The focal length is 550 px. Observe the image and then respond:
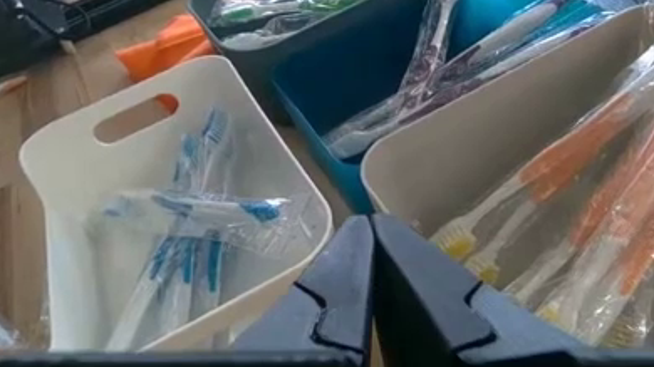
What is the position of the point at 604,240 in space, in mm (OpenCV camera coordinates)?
(107, 22, 210)

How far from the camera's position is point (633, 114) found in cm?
23.9

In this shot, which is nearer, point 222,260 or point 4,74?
point 222,260

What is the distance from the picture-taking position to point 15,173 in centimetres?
45.4

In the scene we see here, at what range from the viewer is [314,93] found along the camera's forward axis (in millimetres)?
368

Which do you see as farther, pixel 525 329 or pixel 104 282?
pixel 104 282

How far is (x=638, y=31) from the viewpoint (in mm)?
277

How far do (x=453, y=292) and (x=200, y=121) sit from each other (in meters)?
0.307

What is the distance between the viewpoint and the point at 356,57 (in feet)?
1.210

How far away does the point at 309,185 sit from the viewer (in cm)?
23.9

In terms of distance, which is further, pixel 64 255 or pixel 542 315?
pixel 64 255

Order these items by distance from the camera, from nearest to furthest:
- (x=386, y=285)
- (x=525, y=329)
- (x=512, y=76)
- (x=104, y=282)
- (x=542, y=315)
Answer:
(x=525, y=329), (x=386, y=285), (x=542, y=315), (x=512, y=76), (x=104, y=282)

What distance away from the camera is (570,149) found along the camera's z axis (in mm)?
252

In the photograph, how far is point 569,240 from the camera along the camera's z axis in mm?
249

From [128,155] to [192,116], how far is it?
5.1 centimetres

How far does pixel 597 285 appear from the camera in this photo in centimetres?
20.9

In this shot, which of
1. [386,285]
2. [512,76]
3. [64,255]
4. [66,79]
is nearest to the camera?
[386,285]

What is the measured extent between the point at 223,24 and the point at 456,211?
0.237 metres

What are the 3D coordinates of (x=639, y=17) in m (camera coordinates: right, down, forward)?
(0.163, -0.087, 0.274)

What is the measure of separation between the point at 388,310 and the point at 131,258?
0.290m

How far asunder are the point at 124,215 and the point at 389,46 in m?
0.211

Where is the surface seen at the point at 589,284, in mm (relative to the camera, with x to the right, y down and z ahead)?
(100, 38, 209)
